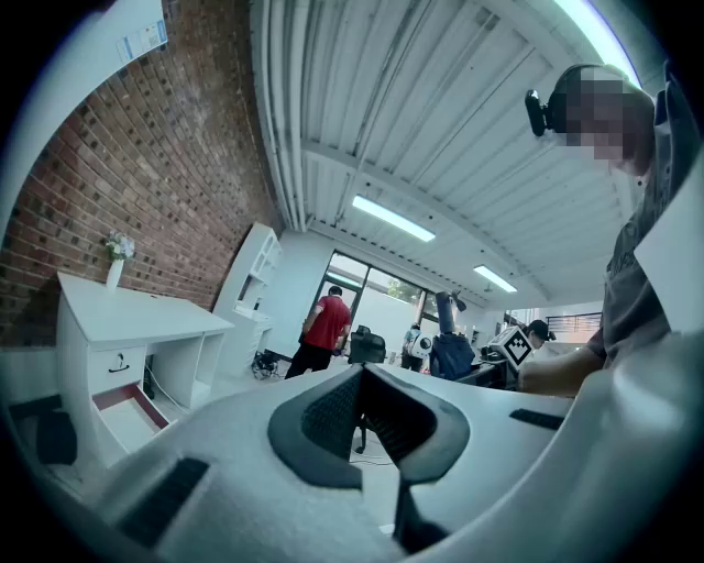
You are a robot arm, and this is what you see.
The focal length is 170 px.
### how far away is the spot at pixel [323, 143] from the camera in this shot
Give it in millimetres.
I'd estimate 1660 millimetres.

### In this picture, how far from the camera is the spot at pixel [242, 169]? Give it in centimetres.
I'd estimate 133.2 centimetres.

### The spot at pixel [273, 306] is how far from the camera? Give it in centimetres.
I'd say 305.8 centimetres.

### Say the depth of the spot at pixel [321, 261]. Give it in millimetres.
About 3508 millimetres from the camera.

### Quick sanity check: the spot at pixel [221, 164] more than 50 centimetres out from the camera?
yep

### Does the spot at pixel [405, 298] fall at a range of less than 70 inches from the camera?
nope

